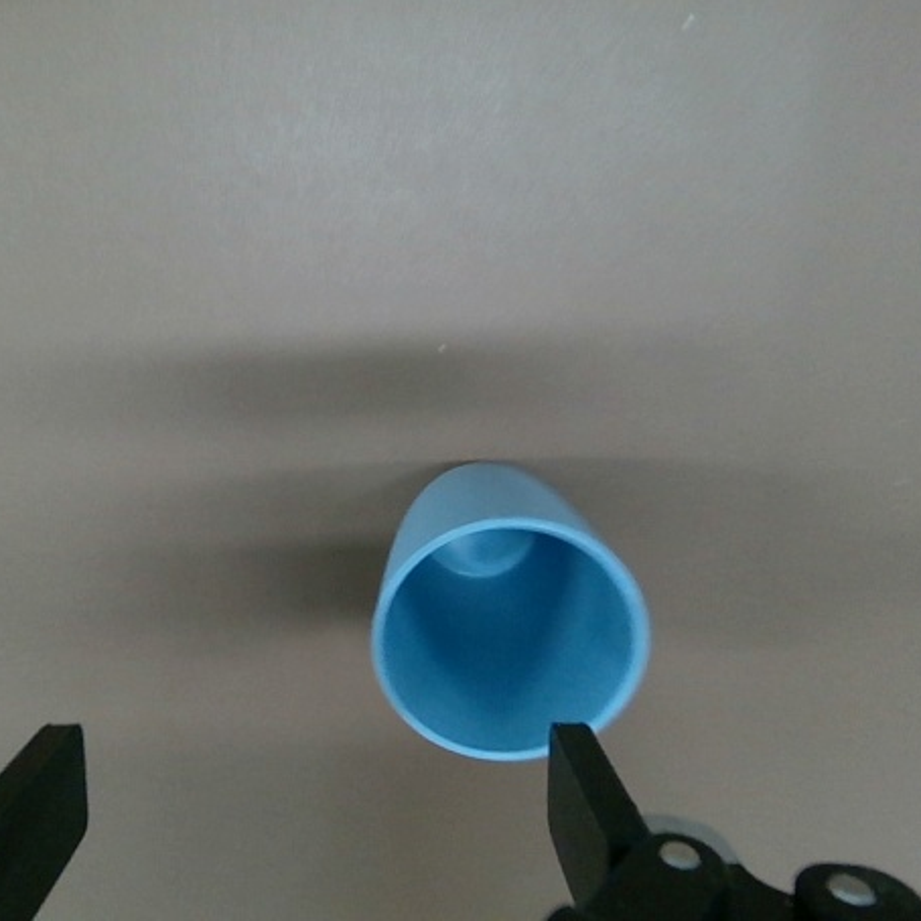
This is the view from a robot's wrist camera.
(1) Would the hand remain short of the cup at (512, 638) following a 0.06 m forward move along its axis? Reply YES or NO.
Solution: YES
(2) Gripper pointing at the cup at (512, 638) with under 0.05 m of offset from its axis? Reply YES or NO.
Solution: NO
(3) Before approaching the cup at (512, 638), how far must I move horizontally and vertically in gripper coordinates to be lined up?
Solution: right: 0.066 m, down: 0.026 m
